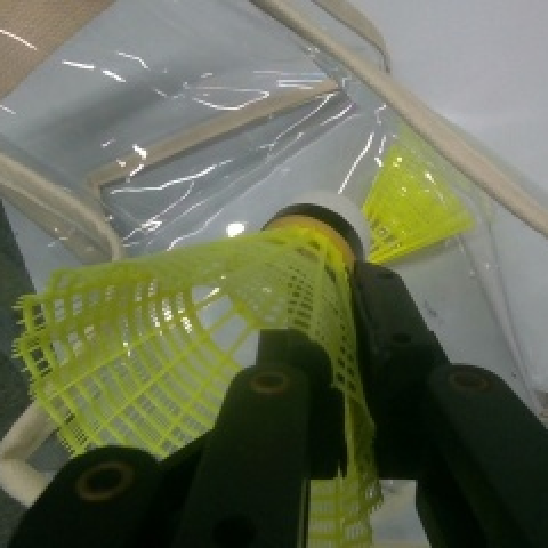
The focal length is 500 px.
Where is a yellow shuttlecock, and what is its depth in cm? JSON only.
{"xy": [414, 211], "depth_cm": 29.7}
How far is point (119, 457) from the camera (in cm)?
6.2
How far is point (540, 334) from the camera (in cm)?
30.3
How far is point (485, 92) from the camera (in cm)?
32.0
